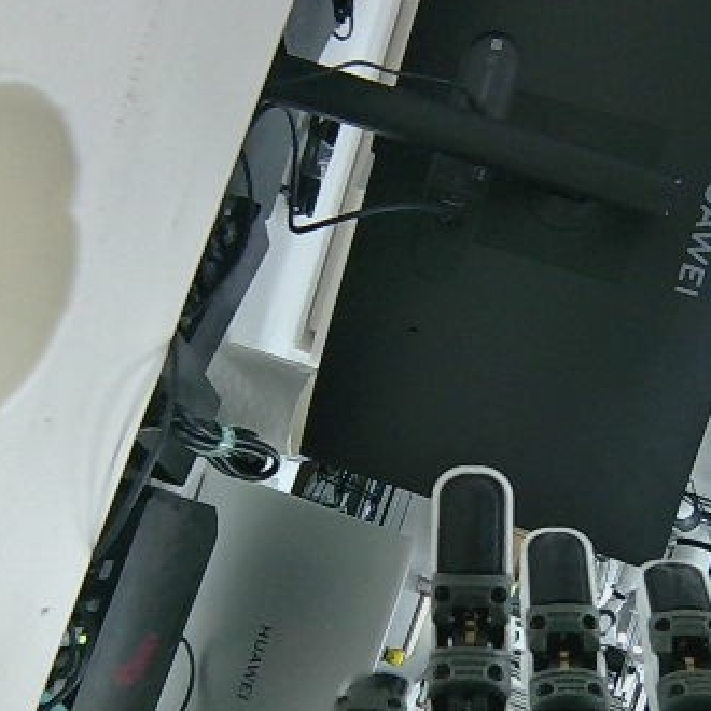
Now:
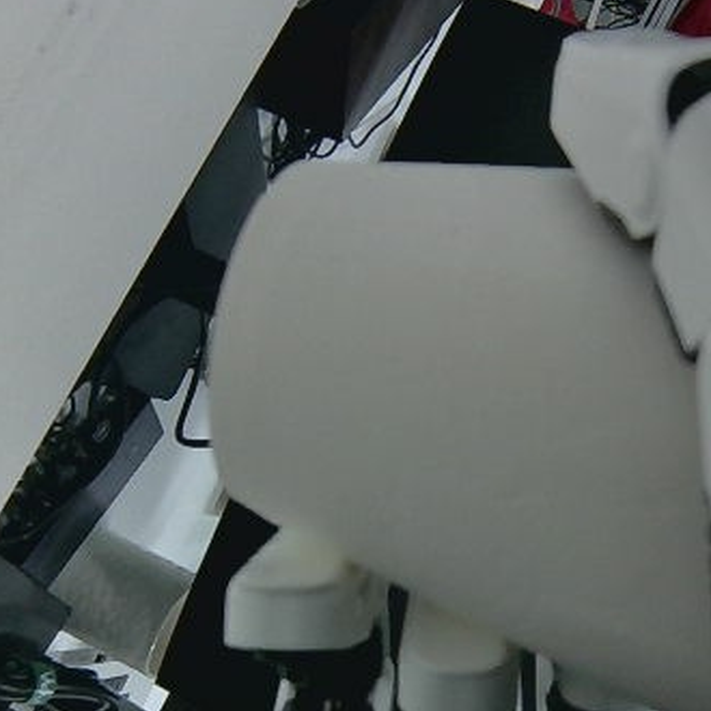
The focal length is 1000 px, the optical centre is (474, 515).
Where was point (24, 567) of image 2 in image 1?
[192, 347]
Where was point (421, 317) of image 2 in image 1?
out of view
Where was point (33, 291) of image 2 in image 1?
[218, 52]
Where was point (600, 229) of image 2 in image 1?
out of view
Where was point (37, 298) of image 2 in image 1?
[220, 58]
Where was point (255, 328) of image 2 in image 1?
out of view
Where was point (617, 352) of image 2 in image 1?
out of view
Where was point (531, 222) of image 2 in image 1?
out of view
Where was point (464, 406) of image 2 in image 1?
out of view
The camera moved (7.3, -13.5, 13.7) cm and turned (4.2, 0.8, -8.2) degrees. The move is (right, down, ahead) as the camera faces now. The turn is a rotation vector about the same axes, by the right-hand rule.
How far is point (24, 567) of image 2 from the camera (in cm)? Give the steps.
In image 1: (192, 347)
Lens distortion: small
With the camera's turn undone = (192, 347) rotated by (-4.2, -0.8, 8.2) degrees = (202, 382)
Disparity in y = 382 - 567 = -185 px
Pixels from centre = 382 - 515 = -133 px
Depth = (focal length × move down - pixels from centre × move ahead) / disparity = (1000 × (-13.5) - (-133) × 13.7) / (-185) = (-13500 - (-1822.1)) / (-185) = -11677.9 / (-185) = 63.1 cm
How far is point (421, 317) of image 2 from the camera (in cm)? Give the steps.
In image 1: out of view, so can't triangulate
Depth ≈ 11.2 cm
